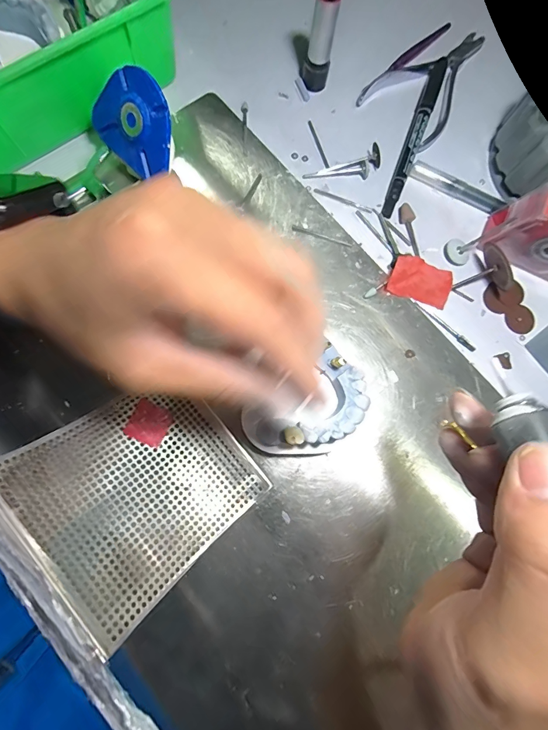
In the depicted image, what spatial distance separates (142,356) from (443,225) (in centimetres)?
23.5

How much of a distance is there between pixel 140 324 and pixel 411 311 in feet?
0.61

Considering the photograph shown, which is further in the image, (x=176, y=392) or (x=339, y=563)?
(x=339, y=563)

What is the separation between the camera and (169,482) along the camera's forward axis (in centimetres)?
20.5

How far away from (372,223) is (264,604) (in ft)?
0.83

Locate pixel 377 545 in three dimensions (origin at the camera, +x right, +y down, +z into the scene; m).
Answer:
(0.061, 0.106, 0.216)

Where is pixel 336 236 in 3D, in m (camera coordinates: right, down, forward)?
(0.044, -0.091, 0.259)

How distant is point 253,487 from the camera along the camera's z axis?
21.5cm

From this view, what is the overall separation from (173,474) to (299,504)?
77 mm

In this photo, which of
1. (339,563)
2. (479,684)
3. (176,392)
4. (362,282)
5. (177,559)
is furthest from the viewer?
(362,282)

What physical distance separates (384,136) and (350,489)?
0.26 m

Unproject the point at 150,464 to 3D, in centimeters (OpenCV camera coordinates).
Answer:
(-6.9, 5.5, 20.5)

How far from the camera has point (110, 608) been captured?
6.29 inches

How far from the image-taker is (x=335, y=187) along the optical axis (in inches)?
10.50

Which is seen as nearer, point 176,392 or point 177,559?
point 176,392

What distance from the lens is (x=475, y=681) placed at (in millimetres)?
104

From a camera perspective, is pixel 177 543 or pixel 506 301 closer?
pixel 177 543

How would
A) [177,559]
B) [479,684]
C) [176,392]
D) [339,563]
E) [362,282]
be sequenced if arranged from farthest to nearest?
[362,282], [339,563], [177,559], [176,392], [479,684]

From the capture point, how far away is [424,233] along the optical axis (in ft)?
0.86

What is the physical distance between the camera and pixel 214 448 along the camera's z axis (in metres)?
0.22

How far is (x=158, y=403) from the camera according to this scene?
0.22m

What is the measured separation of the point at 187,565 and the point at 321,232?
0.730 ft

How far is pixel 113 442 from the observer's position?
202 millimetres
